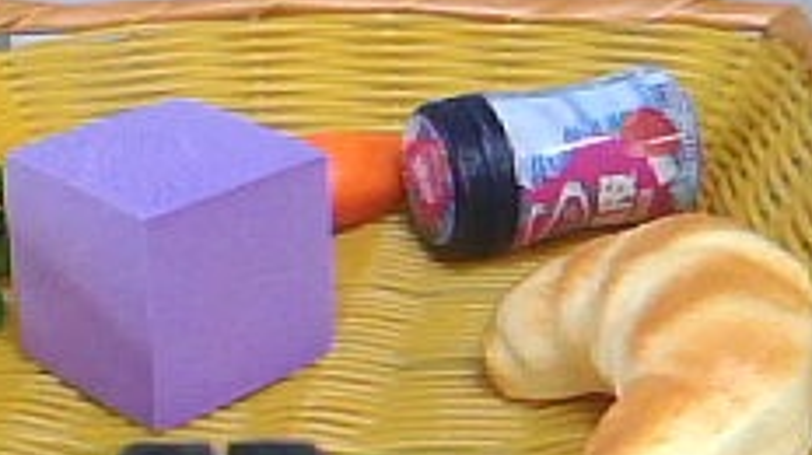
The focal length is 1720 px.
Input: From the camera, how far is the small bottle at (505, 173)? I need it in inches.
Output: 19.2 inches
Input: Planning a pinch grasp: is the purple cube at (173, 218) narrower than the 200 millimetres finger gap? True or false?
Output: true
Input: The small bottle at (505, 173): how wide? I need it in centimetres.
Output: 4.1 centimetres
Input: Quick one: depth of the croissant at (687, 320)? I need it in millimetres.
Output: 349 millimetres
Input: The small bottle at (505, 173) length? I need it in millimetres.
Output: 85 millimetres
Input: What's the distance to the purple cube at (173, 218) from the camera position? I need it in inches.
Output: 15.7 inches
